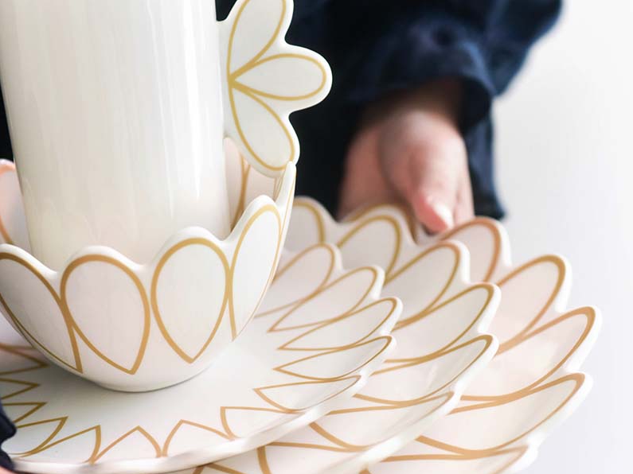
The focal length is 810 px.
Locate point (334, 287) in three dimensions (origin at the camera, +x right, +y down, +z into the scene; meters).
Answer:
(0.01, 0.02, 0.39)

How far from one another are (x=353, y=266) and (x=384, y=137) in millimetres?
128

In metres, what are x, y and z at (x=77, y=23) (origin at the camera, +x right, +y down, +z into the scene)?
(-0.08, -0.07, 0.28)

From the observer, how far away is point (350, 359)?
317 millimetres

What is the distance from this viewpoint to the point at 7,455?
11.0 inches

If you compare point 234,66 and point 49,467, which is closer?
point 49,467

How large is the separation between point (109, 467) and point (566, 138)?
2.06ft

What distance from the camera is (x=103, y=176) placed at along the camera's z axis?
31 cm

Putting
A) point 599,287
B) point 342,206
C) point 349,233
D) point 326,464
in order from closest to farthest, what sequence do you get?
point 326,464 < point 349,233 < point 342,206 < point 599,287

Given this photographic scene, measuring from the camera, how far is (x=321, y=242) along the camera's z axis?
44 cm

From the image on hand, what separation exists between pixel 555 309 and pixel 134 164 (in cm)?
19

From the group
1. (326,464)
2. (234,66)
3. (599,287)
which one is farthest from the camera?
(599,287)

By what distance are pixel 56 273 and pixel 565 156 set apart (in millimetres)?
607

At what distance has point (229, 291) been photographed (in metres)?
0.31

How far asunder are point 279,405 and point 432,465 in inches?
2.4

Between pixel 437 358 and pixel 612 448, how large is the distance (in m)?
0.59

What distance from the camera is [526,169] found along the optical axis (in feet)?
2.60

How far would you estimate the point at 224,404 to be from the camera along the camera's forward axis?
310mm

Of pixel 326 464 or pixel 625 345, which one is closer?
pixel 326 464

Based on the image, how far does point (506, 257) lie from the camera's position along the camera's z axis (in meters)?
0.40

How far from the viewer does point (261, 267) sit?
0.32 meters

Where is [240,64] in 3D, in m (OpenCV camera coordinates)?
(-0.03, -0.07, 0.34)

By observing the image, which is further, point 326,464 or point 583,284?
point 583,284
